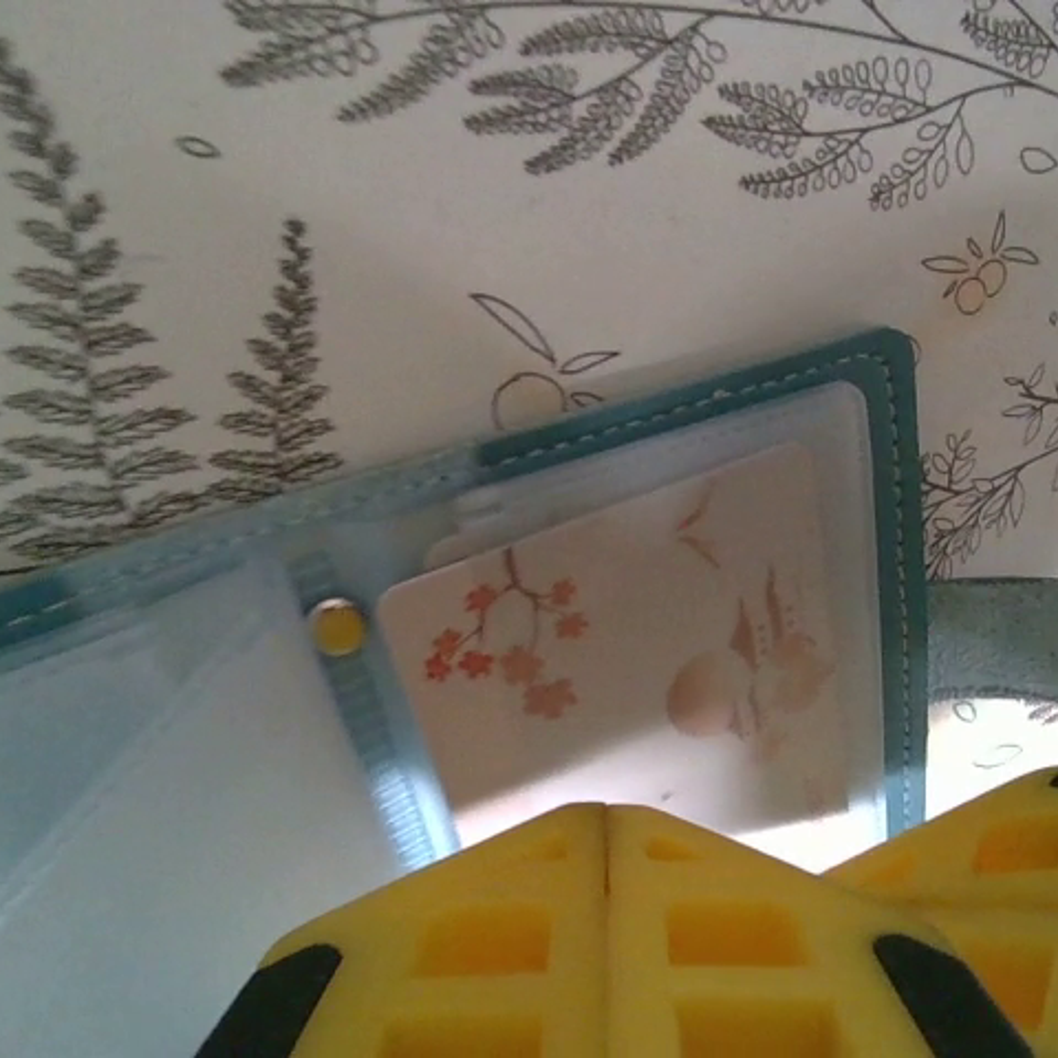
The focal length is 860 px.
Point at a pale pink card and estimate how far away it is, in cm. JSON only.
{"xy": [633, 655], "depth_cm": 11.0}
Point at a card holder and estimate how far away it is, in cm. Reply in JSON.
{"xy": [225, 710], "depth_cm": 9.4}
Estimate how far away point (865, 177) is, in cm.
10.4
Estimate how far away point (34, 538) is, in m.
0.084
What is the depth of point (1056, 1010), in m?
0.072
